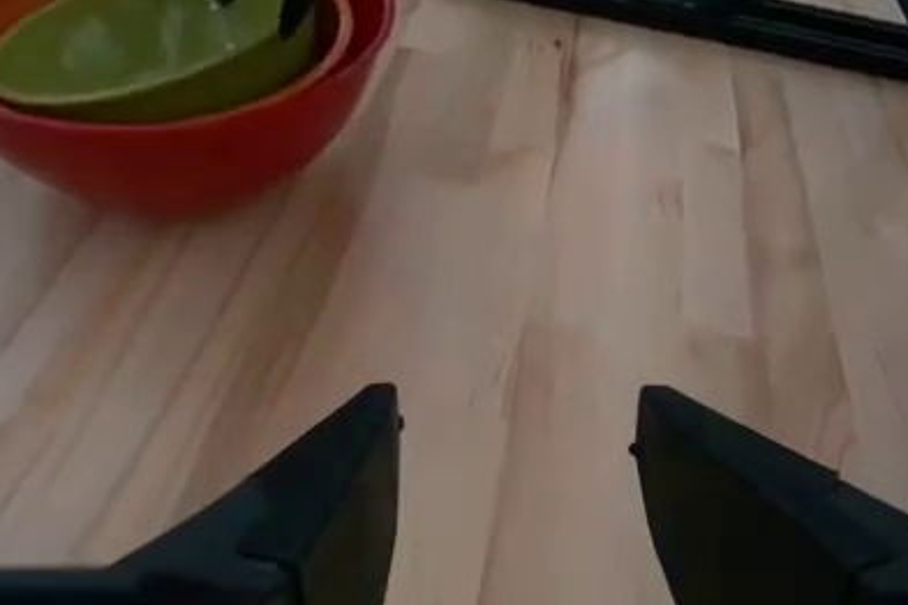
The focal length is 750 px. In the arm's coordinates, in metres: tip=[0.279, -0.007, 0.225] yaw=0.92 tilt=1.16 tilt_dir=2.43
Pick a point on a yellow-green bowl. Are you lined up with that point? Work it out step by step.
Yellow-green bowl: pixel (142, 51)
Where the gripper would land, going straight down: below the image
Offset right in the image: about -0.187 m
Offset up in the image: about 0.355 m
Image right, in the arm's axes = (cos(yaw), sin(yaw)) = (cos(0.92), sin(0.92)) = (0.606, 0.796)
Image up, in the arm's axes = (-sin(yaw), cos(yaw)) = (-0.796, 0.606)
Move = offset right * image right + offset up * image up = -0.187 * (0.606, 0.796) + 0.355 * (-0.796, 0.606) = (-0.396, 0.066) m
New position = tip + move = (0.279, -0.007) + (-0.396, 0.066) = (-0.117, 0.059) m
Distance to move = sqrt((-0.396)^2 + 0.066^2) = 0.401 m
Lined up (within 0.02 m)? 0.401 >= 0.02, so no
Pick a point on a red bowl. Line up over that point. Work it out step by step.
Red bowl: pixel (165, 137)
Where the gripper would land, going straight down: below the image
Offset right in the image: about -0.134 m
Offset up in the image: about 0.229 m
Image right, in the arm's axes = (cos(yaw), sin(yaw)) = (cos(0.92), sin(0.92)) = (0.606, 0.796)
Image up, in the arm's axes = (-sin(yaw), cos(yaw)) = (-0.796, 0.606)
Move = offset right * image right + offset up * image up = -0.134 * (0.606, 0.796) + 0.229 * (-0.796, 0.606) = (-0.263, 0.032) m
New position = tip + move = (0.279, -0.007) + (-0.263, 0.032) = (0.016, 0.025) m
Distance to move = sqrt((-0.263)^2 + 0.032^2) = 0.265 m
Lined up to begin with (within 0.02 m)? 0.265 >= 0.02, so no
